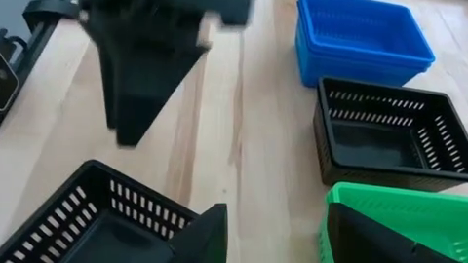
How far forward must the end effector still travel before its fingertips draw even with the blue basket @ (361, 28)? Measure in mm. approx. 376 millimetres
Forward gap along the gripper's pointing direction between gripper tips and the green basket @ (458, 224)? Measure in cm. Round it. approx. 14 centimetres
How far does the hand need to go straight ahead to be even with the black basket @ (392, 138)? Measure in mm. approx. 258 millimetres
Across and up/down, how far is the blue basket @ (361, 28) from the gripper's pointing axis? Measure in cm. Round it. right 15 centimetres / up 8 centimetres
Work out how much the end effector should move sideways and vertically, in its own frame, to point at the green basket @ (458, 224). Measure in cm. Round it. right 18 centimetres / down 9 centimetres
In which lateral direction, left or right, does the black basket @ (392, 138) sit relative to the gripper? right
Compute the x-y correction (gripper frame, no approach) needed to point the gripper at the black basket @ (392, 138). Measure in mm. right 164 millimetres / down 49 millimetres
